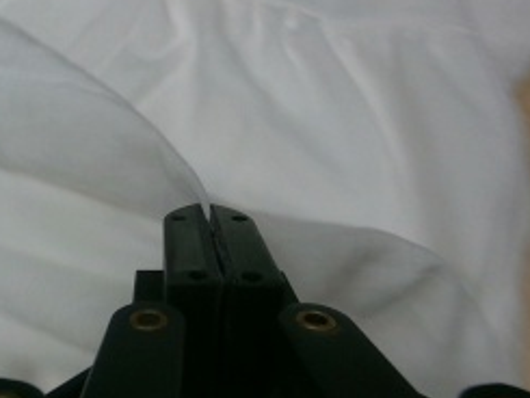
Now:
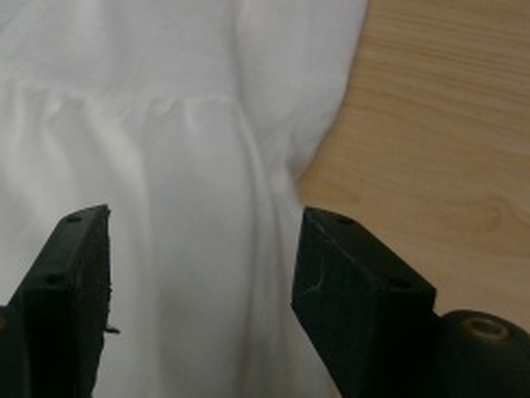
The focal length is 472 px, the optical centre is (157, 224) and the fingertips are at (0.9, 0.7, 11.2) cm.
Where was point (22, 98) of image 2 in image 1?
[259, 12]
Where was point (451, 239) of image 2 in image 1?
out of view
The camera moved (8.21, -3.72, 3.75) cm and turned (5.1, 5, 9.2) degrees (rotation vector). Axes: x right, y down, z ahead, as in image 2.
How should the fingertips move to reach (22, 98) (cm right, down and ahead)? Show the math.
Match in image 1: (259, 12)
Lens distortion: small
Without the rotation = (259, 12) rotated by (-5.1, -5, -9.2) degrees = (184, 53)
Disparity in x = 184 - 22 = 162 px
Pixels from centre = 184 - 157 = 27 px
Depth = (focal length * move right - pixels from centre * move ahead) / disparity = (472 * 8.21 - 27 * 3.75) / 162 = (3875.12 - 101.25) / 162 = 3773.87 / 162 = 23.3 cm
Right of the camera = (x - centre x) * depth / focal length = (22 - 157) * 23.3 / 472 = -6.7 cm
Down from the camera = (y - centre y) * depth / focal length = (98 - 224) * 23.3 / 472 = -6.2 cm
Offset = (right, down, depth) - fingertips = (-6.7, -6.2, 23.3) - (0.9, 0.7, 11.2) = (-7.6, -6.9, 12.1) cm
Between the fingers? no
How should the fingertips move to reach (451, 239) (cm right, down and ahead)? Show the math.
Match in image 1: out of view, so can't triangulate
Depth by eye ≈ 16.7 cm
Right of the camera = (x - centre x) * depth / focal length = (451 - 157) * 16.7 / 472 = 10.4 cm
Down from the camera = (y - centre y) * depth / focal length = (239 - 224) * 16.7 / 472 = 0.5 cm
Offset = (right, down, depth) - fingertips = (10.4, 0.5, 16.7) - (0.9, 0.7, 11.2) = (9.5, -0.2, 5.5) cm
Between the fingers? no
